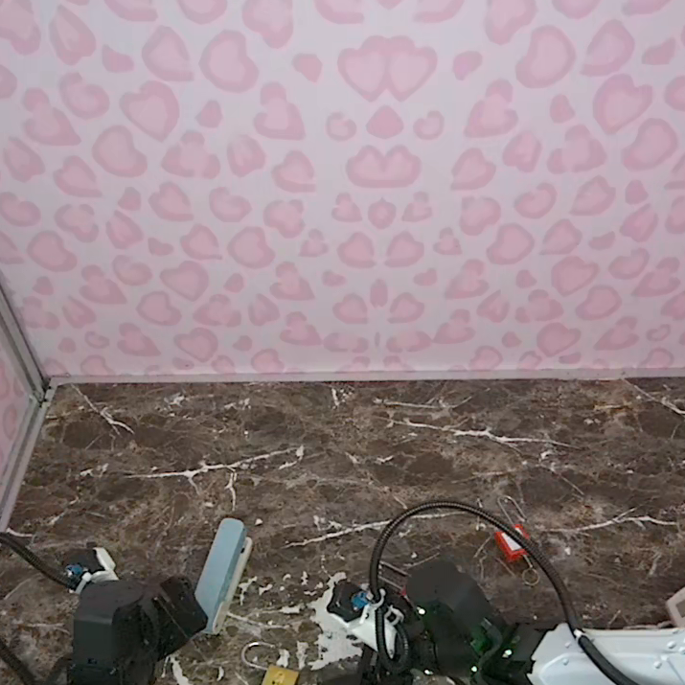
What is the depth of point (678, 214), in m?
1.037
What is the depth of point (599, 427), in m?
1.163
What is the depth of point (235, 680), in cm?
89.8
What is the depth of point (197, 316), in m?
1.166
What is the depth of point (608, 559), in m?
1.006
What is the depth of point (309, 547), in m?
1.021
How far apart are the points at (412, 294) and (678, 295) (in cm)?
42.6
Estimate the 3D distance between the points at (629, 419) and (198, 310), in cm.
72.3
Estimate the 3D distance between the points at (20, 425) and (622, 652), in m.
1.039
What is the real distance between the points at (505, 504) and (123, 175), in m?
0.713
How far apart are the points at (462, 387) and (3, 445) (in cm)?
77.1
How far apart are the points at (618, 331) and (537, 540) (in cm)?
41.5
